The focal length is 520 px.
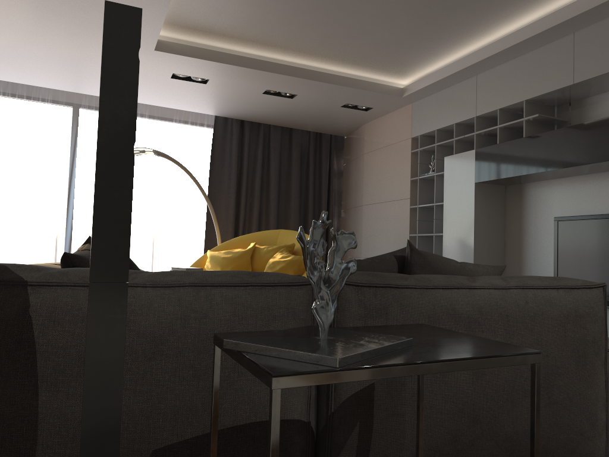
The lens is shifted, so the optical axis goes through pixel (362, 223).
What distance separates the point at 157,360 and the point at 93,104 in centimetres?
611

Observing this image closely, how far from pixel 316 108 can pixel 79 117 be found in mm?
2919

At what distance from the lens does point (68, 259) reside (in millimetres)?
1843

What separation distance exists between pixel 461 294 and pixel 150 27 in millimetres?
3629

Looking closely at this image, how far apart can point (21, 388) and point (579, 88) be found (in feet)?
13.4

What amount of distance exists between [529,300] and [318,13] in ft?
10.8

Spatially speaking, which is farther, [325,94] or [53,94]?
[53,94]

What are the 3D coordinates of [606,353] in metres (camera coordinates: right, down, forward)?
(0.88, 0.47, 1.89)

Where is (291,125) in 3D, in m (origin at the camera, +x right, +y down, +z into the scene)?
(-0.97, -1.36, 7.26)

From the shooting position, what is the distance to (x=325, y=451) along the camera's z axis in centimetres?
157

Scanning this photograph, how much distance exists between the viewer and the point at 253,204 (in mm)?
7258

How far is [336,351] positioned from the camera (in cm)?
97

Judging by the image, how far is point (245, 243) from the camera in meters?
5.99

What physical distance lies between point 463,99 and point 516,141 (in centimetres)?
92

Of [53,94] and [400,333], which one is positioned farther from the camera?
[53,94]

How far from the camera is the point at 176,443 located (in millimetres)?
1383

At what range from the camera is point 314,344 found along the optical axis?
1033mm

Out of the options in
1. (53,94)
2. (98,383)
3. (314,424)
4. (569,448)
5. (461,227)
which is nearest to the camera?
(98,383)

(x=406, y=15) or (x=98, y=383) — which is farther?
(x=406, y=15)

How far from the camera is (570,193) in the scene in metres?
4.45

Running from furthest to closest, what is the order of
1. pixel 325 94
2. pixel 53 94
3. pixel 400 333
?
pixel 53 94 > pixel 325 94 > pixel 400 333

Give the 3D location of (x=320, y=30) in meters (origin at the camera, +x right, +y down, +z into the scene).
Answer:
(-0.36, -1.68, 4.56)

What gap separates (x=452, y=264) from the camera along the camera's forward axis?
2051 mm
